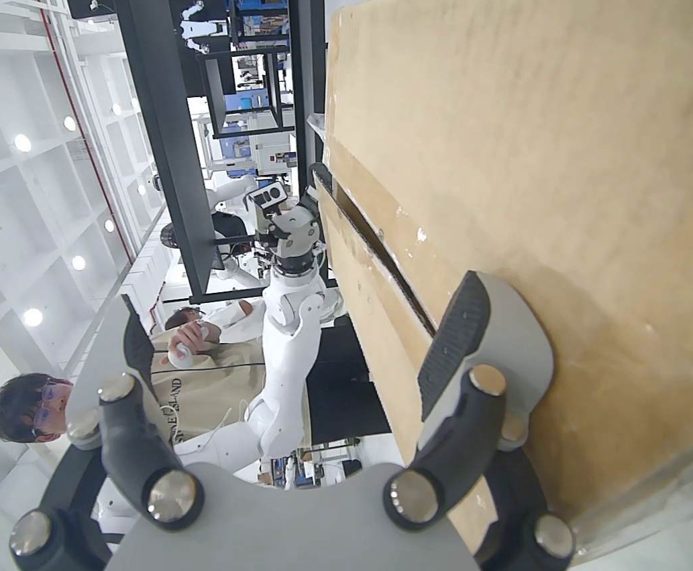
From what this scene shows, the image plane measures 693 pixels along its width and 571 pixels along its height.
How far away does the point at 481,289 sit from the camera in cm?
9.5

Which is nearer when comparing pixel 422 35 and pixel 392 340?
pixel 422 35

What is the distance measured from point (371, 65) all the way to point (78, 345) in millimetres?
4973

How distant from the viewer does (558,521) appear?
0.231 feet

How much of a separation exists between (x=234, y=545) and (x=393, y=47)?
0.576ft

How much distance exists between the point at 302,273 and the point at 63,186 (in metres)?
4.980

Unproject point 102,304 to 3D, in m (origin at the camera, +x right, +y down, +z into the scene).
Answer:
(-3.446, 0.330, 4.174)

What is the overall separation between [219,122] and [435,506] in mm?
1817

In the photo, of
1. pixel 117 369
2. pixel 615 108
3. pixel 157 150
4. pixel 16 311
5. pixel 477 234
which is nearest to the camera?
pixel 615 108

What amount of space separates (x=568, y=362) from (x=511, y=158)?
0.052 metres

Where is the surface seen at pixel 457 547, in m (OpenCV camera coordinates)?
(0.018, 0.043, 0.057)

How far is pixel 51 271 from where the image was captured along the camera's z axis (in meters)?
3.422

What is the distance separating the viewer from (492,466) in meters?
0.085

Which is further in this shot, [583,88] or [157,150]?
[157,150]

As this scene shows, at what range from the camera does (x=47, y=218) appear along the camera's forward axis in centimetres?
337.3

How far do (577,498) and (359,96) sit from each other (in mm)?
198

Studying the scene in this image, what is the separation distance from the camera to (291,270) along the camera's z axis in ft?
1.612

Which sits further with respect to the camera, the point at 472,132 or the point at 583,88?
the point at 472,132

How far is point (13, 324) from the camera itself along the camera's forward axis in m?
2.799

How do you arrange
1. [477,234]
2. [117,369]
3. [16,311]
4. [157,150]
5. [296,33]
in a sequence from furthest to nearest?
1. [16,311]
2. [296,33]
3. [157,150]
4. [477,234]
5. [117,369]

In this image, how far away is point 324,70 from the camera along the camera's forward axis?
0.601 meters

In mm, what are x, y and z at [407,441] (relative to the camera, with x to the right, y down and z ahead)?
(34, 93, 201)

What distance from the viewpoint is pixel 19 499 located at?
225.3 cm
